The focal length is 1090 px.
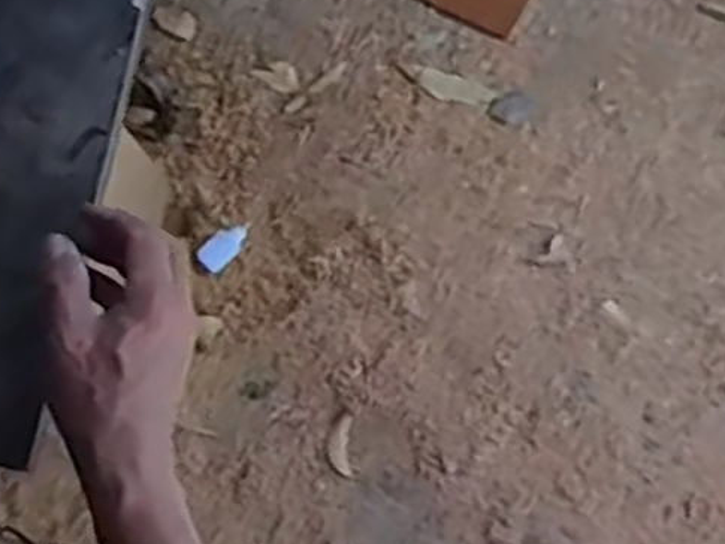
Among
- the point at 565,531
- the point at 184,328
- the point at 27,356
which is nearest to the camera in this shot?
the point at 184,328

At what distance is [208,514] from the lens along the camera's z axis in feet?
4.980

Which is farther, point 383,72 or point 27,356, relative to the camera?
point 383,72

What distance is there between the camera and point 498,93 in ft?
5.380

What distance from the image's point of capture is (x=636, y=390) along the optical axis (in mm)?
1606

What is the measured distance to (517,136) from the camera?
5.366ft

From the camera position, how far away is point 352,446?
154.9 centimetres

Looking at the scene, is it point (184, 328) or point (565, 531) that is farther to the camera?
point (565, 531)

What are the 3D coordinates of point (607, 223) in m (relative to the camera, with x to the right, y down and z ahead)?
(0.349, -0.073, 1.638)

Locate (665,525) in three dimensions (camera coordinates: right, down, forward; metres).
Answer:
(0.402, 0.339, 1.574)

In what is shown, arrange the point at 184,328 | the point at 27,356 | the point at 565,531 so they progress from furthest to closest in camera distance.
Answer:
the point at 565,531 → the point at 27,356 → the point at 184,328

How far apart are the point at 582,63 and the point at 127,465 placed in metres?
1.296

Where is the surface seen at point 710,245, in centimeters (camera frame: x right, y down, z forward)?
(48.6, -4.0, 162.8)

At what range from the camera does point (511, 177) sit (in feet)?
5.345

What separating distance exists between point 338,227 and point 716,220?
535 millimetres

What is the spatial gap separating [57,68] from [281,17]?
100.5cm

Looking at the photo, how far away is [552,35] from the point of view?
5.486 ft

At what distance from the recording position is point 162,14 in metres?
1.608

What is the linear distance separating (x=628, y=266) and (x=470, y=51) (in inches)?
15.21

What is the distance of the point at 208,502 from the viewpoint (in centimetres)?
152.4

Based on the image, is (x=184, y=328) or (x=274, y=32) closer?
(x=184, y=328)

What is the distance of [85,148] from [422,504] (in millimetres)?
1006

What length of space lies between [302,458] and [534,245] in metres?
0.453
